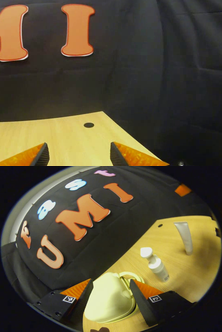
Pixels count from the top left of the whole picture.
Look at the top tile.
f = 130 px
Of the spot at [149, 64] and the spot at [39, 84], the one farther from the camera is the spot at [149, 64].
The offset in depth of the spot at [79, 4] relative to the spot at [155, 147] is -256 mm.
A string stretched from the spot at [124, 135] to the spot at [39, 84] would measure 499 mm.
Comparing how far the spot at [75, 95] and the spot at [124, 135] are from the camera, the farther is the spot at [75, 95].
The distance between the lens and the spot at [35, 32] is 475 mm.
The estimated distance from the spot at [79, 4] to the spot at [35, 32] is 272 mm.
